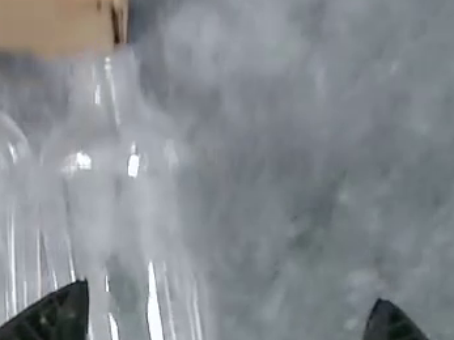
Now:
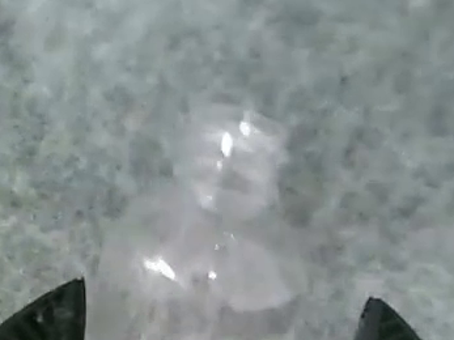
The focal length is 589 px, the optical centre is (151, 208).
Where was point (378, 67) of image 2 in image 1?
out of view
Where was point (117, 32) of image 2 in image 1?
out of view
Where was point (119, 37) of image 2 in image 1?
out of view
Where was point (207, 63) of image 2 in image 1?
out of view
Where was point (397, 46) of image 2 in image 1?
out of view
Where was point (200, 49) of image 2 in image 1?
out of view
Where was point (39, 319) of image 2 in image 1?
on the gripper
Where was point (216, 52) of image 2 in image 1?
out of view
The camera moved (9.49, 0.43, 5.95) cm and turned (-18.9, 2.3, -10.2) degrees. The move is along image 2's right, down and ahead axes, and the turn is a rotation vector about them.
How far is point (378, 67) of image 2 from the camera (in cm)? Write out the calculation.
In image 1: out of view, so can't triangulate
Depth ≈ 12.5 cm
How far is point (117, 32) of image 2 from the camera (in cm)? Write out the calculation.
In image 1: out of view, so can't triangulate
Depth ≈ 12.2 cm
